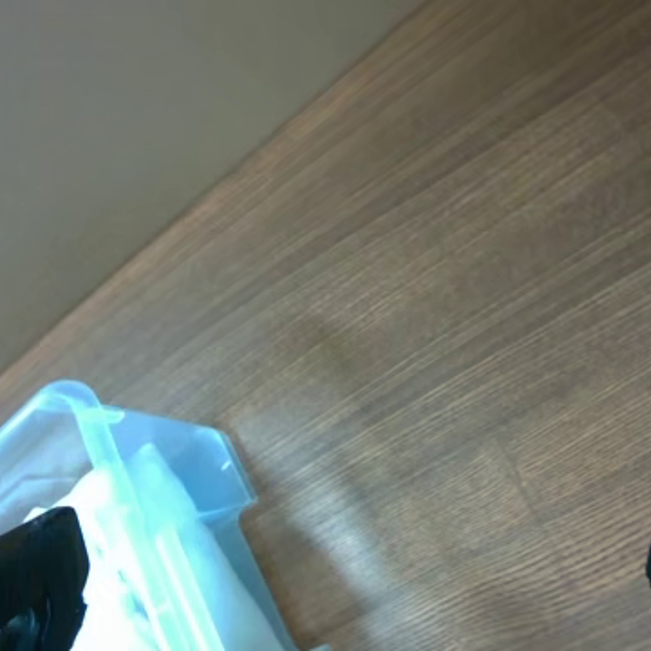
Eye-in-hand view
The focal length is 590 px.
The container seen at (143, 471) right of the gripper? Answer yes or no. no
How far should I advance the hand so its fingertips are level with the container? 6.9 inches along the approach axis.
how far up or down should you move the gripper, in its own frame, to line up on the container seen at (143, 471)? You'd move 5.0 inches down.
